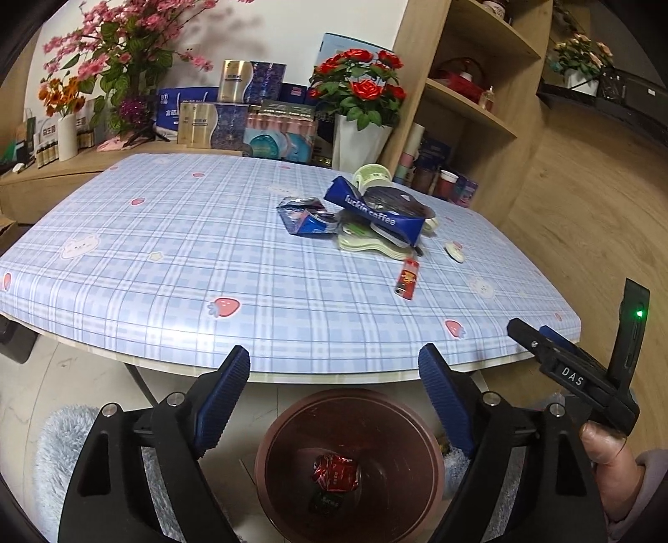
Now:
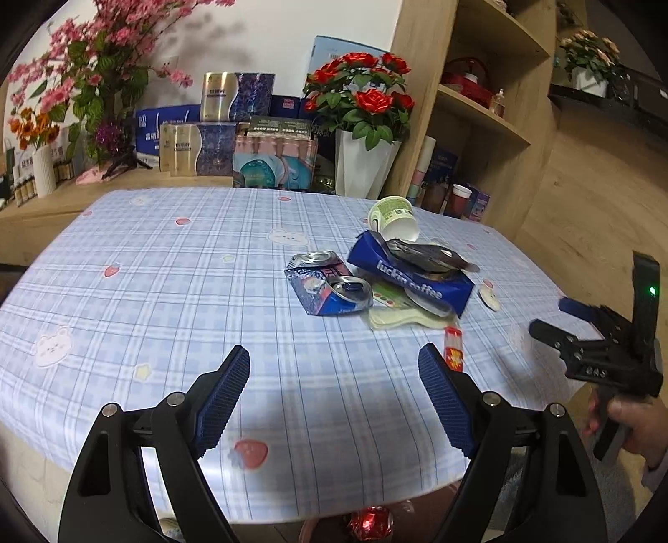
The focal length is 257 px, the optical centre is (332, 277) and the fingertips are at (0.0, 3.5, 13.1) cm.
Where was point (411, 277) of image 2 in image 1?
[371, 208]
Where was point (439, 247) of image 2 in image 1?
[398, 191]
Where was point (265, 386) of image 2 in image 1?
[247, 268]
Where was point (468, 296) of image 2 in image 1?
[420, 228]
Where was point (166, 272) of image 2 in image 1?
[183, 203]
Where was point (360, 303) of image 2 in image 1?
[330, 224]
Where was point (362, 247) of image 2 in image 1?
[336, 188]
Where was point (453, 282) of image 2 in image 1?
[409, 216]
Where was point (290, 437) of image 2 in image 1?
[258, 300]
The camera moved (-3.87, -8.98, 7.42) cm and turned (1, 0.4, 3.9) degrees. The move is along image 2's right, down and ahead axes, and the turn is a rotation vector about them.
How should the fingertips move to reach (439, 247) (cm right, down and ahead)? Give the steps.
Match in image 1: (398, 191)
Lens distortion: too large to triangulate
Depth by eye ≈ 28.6 cm
Right of the camera ≈ 12.7 cm
Down from the camera ≈ -3.5 cm
From the fingertips = (right, down, depth) - fingertips = (12.7, -3.5, 28.6) - (0.0, 3.5, 13.1) = (12.7, -7.0, 15.5) cm
Between the fingers? no
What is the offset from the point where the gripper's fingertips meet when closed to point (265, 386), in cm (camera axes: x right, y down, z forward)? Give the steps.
Match in image 1: (247, 268)
Lens distortion: too large to triangulate
Depth by eye ≈ 19.8 cm
Right of the camera ≈ -5.6 cm
Down from the camera ≈ 9.1 cm
From the fingertips = (right, down, depth) - fingertips = (-5.6, 9.1, 19.8) - (0.0, 3.5, 13.1) = (-5.6, 5.6, 6.7) cm
Between the fingers? no
